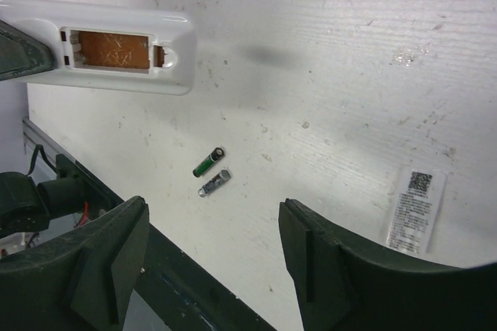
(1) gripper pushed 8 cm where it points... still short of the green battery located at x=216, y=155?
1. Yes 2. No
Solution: 1.
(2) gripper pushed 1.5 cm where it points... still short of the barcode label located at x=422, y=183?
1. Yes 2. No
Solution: 1.
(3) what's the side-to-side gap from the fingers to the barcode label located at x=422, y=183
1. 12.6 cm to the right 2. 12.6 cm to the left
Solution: 1.
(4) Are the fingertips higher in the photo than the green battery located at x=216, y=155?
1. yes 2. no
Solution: 2.
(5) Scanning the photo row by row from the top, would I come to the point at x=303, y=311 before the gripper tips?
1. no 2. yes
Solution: 1.
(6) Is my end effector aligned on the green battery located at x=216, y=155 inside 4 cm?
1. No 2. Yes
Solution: 1.
